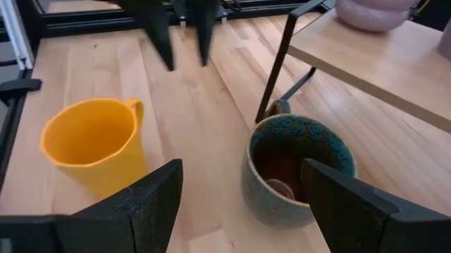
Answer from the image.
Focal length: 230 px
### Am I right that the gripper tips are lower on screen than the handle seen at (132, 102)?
Yes.

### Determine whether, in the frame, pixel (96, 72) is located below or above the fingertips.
In the frame, pixel (96, 72) is above the fingertips.

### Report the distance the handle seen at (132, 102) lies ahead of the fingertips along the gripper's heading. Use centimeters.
It's 17.3 cm.

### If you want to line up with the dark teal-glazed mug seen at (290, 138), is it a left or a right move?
It's right for the dark teal-glazed mug seen at (290, 138).

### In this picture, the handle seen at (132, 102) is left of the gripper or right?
My answer: left.

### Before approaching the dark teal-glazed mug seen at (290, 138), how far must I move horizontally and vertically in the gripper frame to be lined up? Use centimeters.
The alignment correction needed for the dark teal-glazed mug seen at (290, 138) in gripper coordinates is 6.4 cm to the right and 4.5 cm down.

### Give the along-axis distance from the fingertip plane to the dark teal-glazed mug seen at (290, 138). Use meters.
It's 0.140 m.

